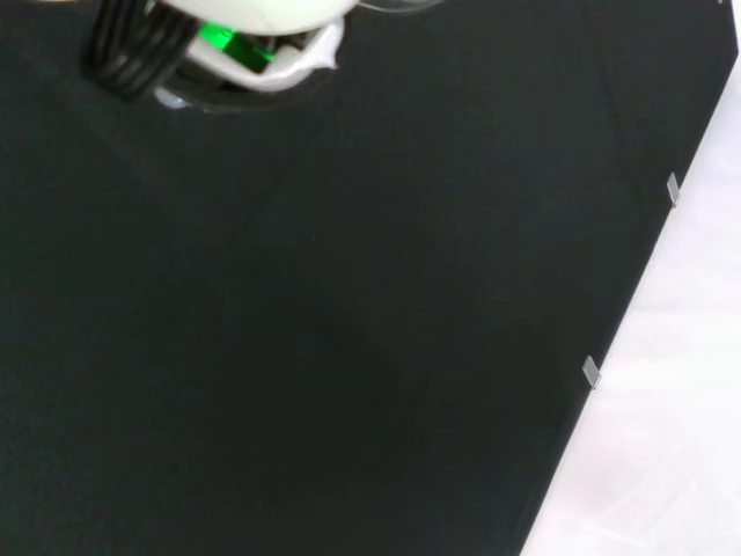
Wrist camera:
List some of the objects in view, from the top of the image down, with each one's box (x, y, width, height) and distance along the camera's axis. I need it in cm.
1. small metal clip: [667, 173, 14, 34], 88.1 cm
2. small metal clip: [582, 356, 19, 34], 78.2 cm

